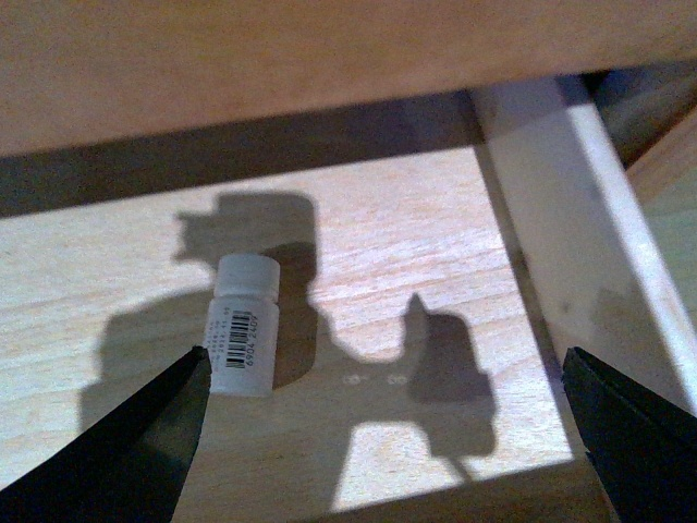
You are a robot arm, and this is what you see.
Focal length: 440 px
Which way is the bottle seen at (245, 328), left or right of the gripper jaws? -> left
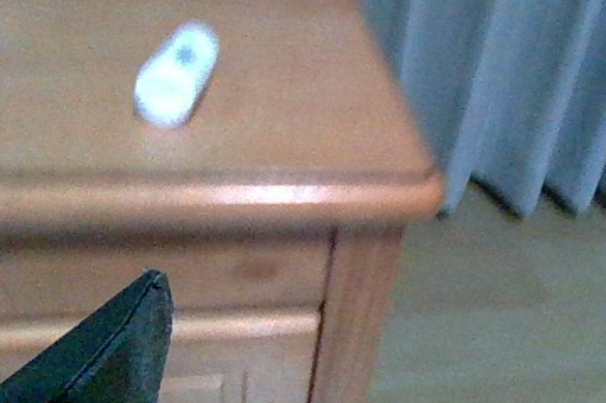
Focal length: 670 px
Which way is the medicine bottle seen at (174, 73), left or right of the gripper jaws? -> left
